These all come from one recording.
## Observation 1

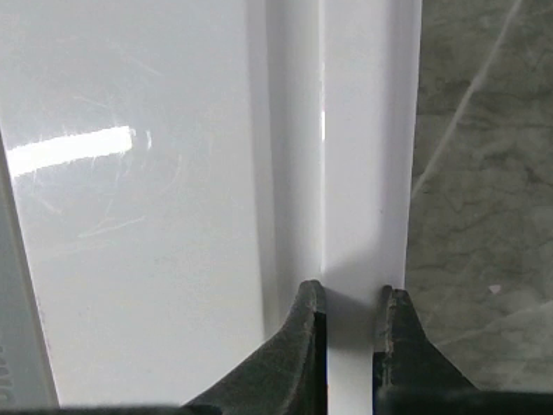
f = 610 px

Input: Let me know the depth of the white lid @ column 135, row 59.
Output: approx. 5.5 inches
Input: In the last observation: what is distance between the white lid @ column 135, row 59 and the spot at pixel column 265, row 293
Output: approx. 2.4 inches
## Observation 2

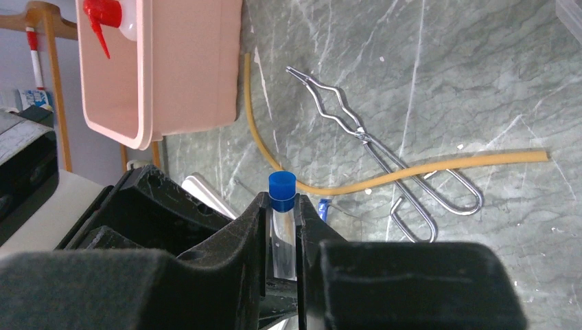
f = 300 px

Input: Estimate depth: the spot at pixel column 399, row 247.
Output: approx. 1.4 inches
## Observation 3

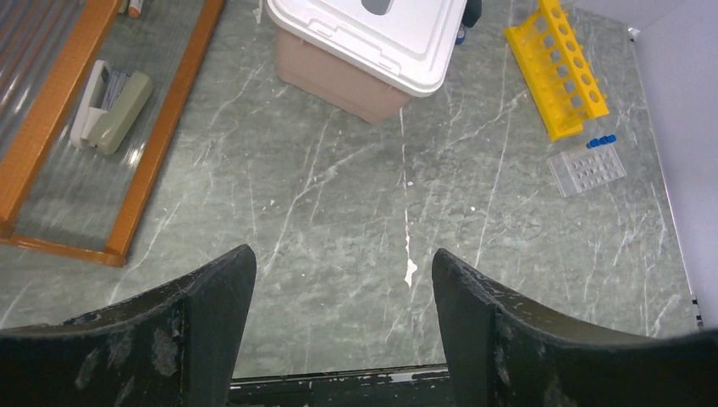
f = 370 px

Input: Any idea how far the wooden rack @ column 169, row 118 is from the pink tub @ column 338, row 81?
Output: approx. 8.3 inches
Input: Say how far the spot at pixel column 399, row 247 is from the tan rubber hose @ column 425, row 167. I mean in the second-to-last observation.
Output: approx. 9.8 inches
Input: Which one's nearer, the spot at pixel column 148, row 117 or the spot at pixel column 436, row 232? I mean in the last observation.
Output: the spot at pixel column 148, row 117
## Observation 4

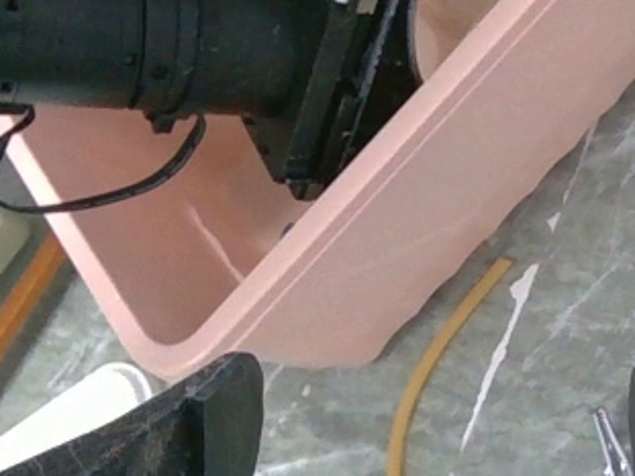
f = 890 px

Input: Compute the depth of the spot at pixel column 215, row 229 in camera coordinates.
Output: approx. 20.4 inches
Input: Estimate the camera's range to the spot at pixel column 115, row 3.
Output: approx. 11.6 inches
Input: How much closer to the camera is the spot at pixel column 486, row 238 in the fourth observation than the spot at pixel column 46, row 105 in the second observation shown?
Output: 2.9 inches
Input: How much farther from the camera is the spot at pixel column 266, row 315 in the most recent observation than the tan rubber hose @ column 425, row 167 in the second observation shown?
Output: 3.5 inches
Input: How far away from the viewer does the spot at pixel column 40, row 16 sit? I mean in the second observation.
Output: approx. 19.4 inches
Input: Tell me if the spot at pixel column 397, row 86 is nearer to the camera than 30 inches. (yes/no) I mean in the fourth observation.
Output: yes
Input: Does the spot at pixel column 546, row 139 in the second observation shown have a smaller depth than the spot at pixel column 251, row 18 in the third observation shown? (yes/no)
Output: yes
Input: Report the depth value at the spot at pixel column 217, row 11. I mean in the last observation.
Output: approx. 12.2 inches
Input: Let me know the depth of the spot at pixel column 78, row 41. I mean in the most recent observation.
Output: approx. 11.5 inches
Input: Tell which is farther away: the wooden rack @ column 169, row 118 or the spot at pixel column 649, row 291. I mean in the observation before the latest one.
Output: the spot at pixel column 649, row 291
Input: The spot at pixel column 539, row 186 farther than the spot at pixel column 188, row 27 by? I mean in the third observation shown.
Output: approx. 5.4 inches
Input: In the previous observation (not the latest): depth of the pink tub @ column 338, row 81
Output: approx. 18.0 inches
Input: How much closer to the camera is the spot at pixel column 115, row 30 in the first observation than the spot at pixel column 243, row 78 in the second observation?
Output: 10.9 inches
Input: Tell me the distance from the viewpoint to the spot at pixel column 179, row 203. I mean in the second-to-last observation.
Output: approx. 17.3 inches
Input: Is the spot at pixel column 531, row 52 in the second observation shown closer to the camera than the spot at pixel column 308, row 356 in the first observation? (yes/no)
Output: no
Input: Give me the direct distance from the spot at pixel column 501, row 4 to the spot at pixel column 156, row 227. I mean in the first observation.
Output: approx. 6.1 inches
